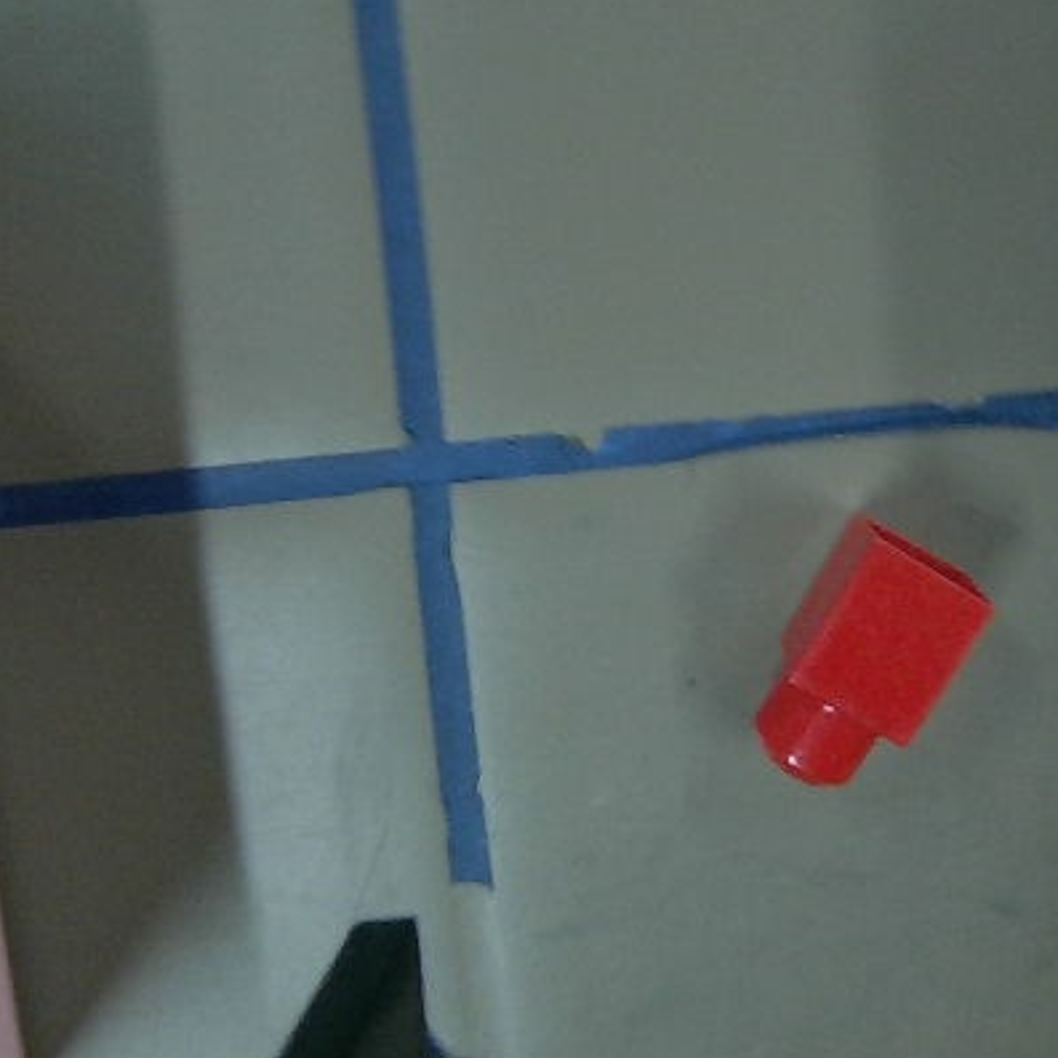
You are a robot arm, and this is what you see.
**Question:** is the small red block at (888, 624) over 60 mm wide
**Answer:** Nope.

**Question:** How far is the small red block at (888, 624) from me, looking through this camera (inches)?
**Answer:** Roughly 10.4 in.

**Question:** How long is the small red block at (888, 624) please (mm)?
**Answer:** I'd guess 58 mm.

